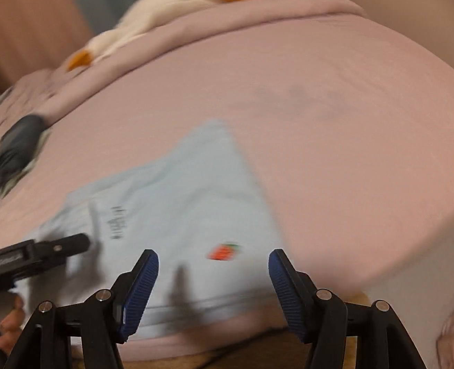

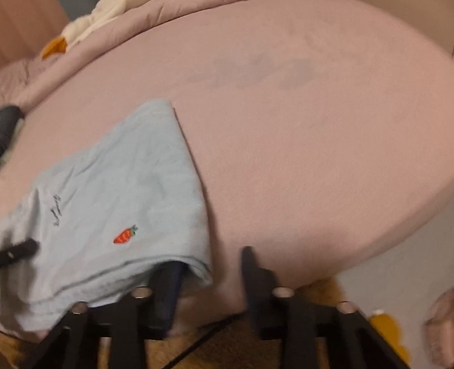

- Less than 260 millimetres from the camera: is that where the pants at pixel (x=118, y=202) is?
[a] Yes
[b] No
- a
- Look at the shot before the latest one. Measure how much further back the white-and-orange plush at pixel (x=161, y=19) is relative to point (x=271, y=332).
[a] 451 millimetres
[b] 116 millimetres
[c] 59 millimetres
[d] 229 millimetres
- a
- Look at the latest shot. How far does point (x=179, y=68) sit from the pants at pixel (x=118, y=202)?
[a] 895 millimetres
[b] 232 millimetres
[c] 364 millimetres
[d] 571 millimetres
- b
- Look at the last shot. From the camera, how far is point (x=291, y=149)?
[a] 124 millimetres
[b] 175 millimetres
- b
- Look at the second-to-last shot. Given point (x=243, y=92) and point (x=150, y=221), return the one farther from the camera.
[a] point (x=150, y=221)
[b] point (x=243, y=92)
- b
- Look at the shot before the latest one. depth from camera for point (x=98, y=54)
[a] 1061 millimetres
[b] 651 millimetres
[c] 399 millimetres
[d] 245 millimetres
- b
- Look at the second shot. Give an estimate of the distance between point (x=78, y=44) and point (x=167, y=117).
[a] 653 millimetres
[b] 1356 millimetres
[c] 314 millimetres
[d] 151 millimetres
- a
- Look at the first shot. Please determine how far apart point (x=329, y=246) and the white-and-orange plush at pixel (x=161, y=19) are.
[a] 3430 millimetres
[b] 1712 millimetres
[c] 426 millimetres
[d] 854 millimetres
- d
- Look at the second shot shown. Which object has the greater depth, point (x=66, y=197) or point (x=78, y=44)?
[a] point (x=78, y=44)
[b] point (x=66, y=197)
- a
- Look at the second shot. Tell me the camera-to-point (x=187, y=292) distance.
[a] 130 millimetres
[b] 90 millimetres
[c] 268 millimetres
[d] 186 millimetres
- a
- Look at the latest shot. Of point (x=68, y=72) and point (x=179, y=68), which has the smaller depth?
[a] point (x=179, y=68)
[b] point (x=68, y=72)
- a
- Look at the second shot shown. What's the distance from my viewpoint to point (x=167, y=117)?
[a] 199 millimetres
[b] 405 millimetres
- a
